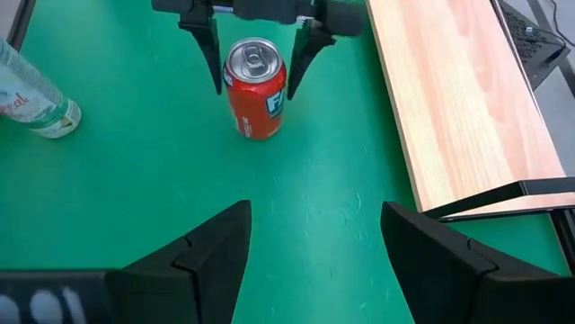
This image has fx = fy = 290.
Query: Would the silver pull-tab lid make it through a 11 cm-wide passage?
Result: yes
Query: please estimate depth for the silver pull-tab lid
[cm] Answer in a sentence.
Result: Measured from the camera, the silver pull-tab lid is 28.9 cm away.
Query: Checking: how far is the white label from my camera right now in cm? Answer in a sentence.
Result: The white label appears at a camera distance of 29.7 cm.
